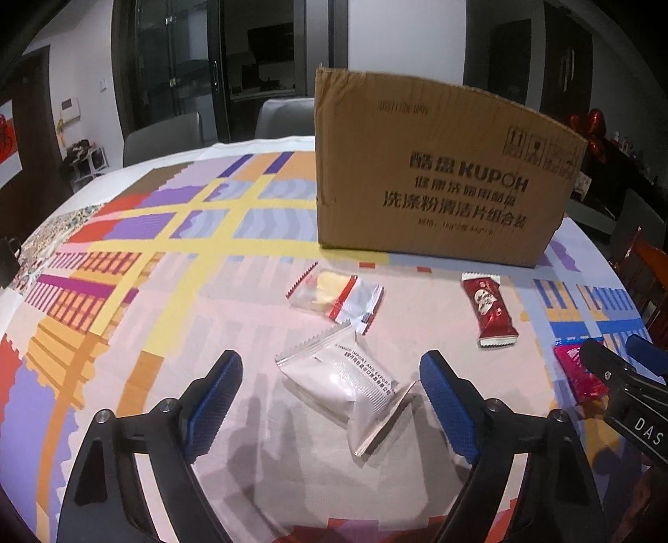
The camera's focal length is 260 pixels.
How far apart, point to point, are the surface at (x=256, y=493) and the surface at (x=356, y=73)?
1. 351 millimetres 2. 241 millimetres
2. 241 millimetres
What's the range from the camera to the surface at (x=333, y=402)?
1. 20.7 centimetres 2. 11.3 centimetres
2. 11.3 centimetres
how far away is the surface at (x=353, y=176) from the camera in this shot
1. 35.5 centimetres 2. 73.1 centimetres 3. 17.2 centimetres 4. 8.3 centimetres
3. 17.2 centimetres
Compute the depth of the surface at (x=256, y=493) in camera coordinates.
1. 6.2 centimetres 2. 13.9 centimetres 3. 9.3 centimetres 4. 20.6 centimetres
3. 9.3 centimetres
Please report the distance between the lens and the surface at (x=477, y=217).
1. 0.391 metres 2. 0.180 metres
2. 0.180 metres
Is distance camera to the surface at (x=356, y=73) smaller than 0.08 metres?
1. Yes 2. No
2. No
